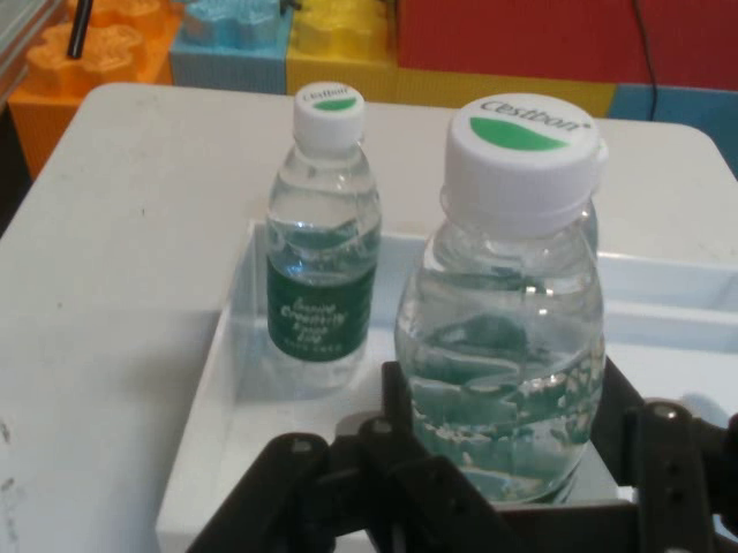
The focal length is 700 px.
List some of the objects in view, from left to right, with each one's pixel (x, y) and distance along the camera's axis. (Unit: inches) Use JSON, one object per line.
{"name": "yellow toy block", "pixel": [43, 106], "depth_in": 31.8}
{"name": "orange toy block", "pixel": [114, 53], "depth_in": 32.7}
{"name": "blue toy block", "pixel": [215, 54], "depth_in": 36.6}
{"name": "blue toy block", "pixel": [238, 24], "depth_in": 36.4}
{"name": "yellow toy block", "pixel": [351, 43], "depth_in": 37.2}
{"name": "yellow toy block", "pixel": [415, 86], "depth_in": 37.8}
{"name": "white tray", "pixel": [671, 328], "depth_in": 15.4}
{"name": "blue toy block", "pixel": [713, 112], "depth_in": 39.1}

